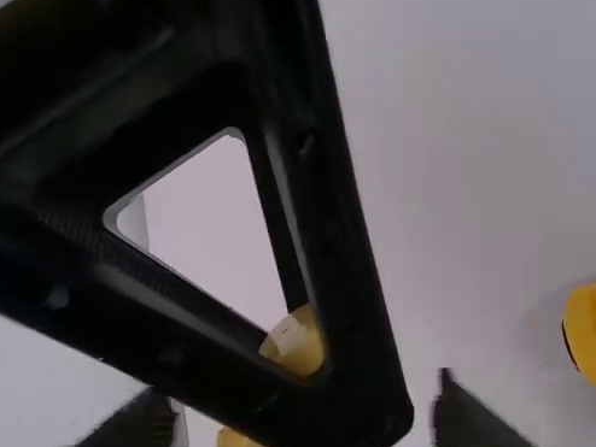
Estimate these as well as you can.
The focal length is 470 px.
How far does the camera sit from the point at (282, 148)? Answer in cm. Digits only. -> 6.2
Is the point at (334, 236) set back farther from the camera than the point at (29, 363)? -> No.
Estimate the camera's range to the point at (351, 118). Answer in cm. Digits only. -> 33.0
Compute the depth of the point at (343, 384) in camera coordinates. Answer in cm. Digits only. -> 6.5
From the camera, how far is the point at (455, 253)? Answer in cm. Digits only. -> 26.8
